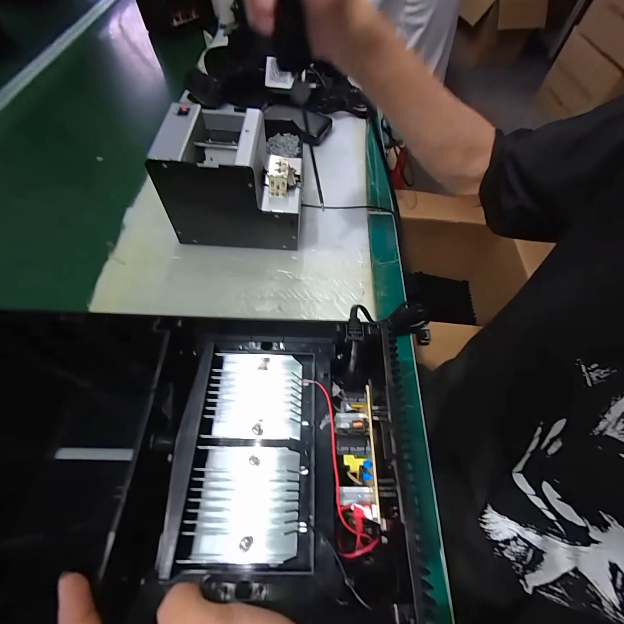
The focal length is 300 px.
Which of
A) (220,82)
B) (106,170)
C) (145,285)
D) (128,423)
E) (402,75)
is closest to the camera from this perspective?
(402,75)

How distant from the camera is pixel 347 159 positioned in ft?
1.981

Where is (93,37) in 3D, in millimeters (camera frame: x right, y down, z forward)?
(-740, -929, 1023)

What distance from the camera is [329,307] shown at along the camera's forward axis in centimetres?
42.1

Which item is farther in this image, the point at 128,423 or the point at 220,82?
the point at 220,82

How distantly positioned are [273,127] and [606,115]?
0.472 metres

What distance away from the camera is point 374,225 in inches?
20.33

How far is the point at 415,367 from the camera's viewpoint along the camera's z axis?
15.47 inches

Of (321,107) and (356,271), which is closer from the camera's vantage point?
(356,271)

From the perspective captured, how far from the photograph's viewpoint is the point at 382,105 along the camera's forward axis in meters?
0.296

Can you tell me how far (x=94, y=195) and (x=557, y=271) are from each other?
1.521 meters

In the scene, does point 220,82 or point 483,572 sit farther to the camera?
point 220,82

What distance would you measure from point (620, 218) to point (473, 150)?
0.155 m

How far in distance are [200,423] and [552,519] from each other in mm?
290

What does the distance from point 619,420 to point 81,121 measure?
1.556 metres

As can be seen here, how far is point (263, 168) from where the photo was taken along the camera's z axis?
17.47 inches

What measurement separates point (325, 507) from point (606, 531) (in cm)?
19.0

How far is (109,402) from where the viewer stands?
32.7cm

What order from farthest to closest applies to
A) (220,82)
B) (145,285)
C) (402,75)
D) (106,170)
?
(106,170) > (220,82) > (145,285) > (402,75)

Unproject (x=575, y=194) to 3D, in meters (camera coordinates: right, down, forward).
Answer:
(0.209, -0.093, 0.240)

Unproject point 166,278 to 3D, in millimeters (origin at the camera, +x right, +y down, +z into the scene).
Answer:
(-209, -48, 435)

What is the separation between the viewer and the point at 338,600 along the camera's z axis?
18.9 cm

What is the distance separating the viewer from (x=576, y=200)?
0.240 metres
